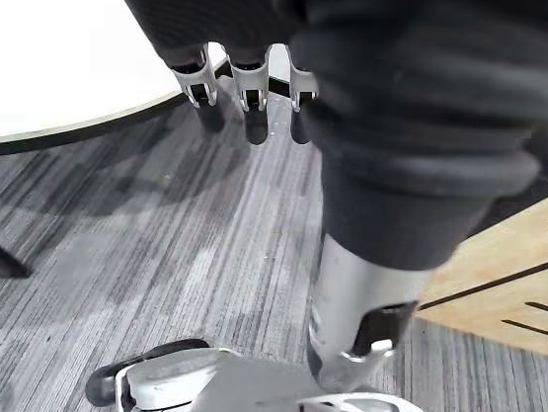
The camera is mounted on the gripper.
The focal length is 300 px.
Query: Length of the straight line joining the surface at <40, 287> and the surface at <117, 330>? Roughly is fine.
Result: 16 centimetres
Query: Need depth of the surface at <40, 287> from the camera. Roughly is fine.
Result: 57 centimetres
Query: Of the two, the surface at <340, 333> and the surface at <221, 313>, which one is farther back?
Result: The surface at <221, 313>
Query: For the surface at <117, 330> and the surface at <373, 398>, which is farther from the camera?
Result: The surface at <117, 330>
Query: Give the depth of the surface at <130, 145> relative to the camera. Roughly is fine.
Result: 76 centimetres
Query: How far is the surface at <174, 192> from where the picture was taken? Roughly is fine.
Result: 72 centimetres
